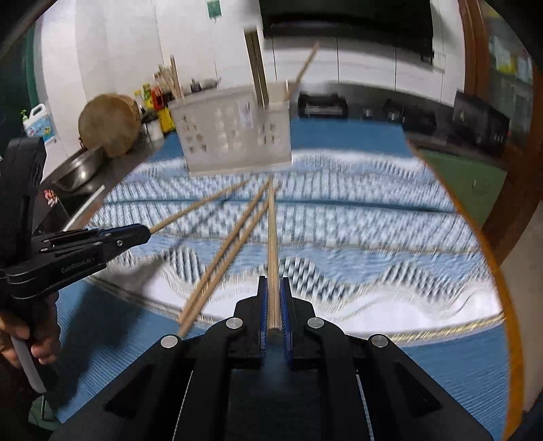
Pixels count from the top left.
The surface at x=426, y=145 and the surface at x=215, y=194 differ in depth, and the closer of them is the surface at x=215, y=194.
The surface at x=348, y=202 and the surface at x=364, y=264 differ in depth, and the closer of them is the surface at x=364, y=264.
The surface at x=185, y=182 and the surface at x=113, y=292 differ in depth, and the closer of them is the surface at x=113, y=292.
The distance separating the surface at x=136, y=275 and the surface at x=348, y=202 is roughly 28.4 centimeters.
The camera is separated from the surface at x=136, y=275 by 21.3 centimeters.
From the surface at x=113, y=292 to the surface at x=364, y=264 it is 29.1 centimeters.
Taking depth into account, the surface at x=426, y=145 and the surface at x=215, y=194 are 71.1 centimeters apart.
